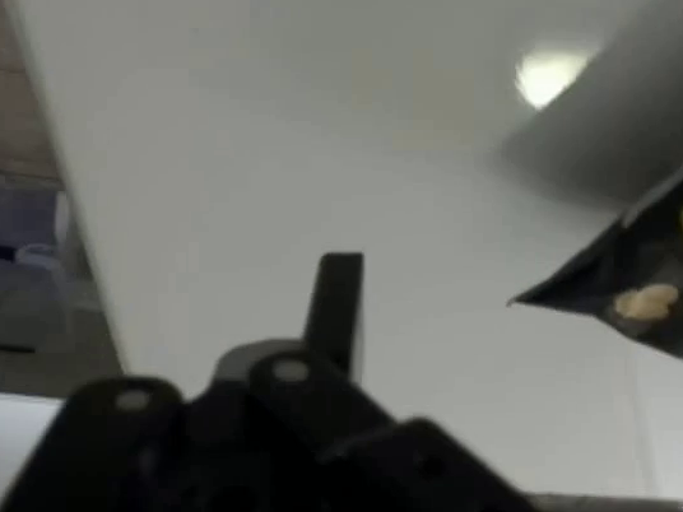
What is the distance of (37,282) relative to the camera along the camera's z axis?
5.233 ft

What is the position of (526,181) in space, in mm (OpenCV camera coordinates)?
(59, -24, 295)

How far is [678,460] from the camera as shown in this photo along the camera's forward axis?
462 mm

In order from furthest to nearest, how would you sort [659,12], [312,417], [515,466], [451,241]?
1. [515,466]
2. [451,241]
3. [659,12]
4. [312,417]

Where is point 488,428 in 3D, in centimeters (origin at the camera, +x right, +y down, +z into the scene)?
(6.9, 8.1, 44.0)

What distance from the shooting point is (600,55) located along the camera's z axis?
0.819 ft

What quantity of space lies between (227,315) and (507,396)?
13.1 centimetres

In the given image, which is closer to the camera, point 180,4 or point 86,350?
point 180,4

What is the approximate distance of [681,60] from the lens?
24.8 centimetres

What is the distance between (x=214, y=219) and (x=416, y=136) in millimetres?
82

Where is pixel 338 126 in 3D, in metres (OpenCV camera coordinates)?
(-0.001, -0.040, 0.284)

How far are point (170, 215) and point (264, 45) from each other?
8.6cm

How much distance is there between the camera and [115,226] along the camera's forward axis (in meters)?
0.332

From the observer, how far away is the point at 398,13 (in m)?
0.247

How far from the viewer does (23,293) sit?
1.626 metres

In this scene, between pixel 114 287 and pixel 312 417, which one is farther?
pixel 114 287

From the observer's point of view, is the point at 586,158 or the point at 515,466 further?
the point at 515,466

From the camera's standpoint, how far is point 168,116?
0.945ft

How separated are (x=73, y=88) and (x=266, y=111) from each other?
2.29 inches

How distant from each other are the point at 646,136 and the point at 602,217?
0.040 meters

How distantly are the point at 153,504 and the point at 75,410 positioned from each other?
0.60 inches

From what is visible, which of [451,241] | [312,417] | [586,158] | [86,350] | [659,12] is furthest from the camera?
[86,350]

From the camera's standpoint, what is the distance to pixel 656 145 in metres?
0.275
